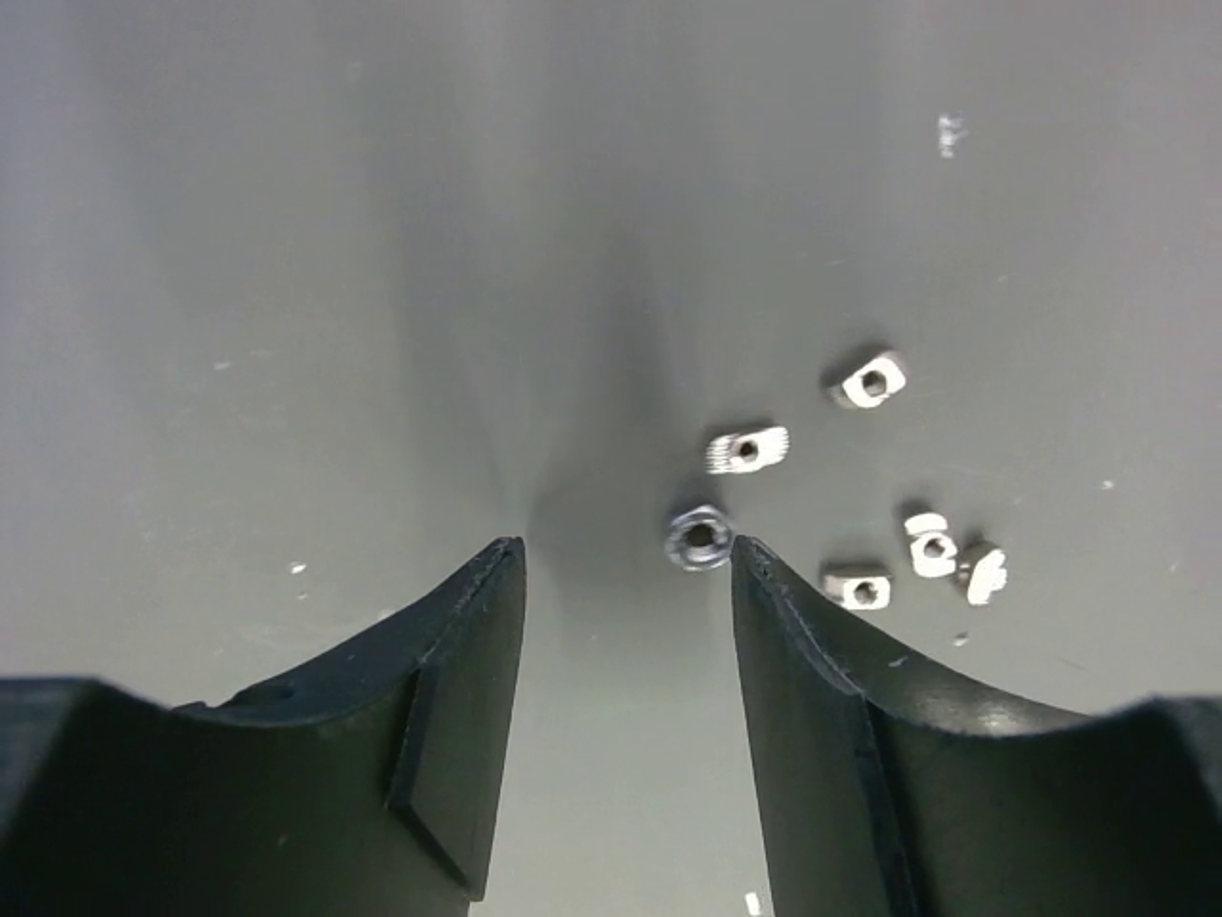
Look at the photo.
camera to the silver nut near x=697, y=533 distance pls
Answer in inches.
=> 6 in
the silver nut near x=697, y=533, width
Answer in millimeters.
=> 15 mm
